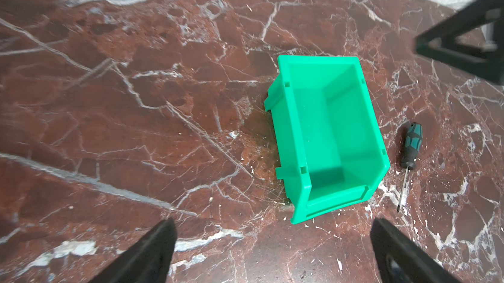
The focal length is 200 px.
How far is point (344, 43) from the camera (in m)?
0.39
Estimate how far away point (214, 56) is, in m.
0.29
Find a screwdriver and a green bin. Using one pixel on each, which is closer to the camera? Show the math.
Screwdriver: pixel (413, 142), depth ≈ 35.3 cm
Green bin: pixel (335, 163), depth ≈ 31.0 cm
Compare the depths: 31.0 < 35.3
Closer: green bin
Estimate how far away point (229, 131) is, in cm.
27.1
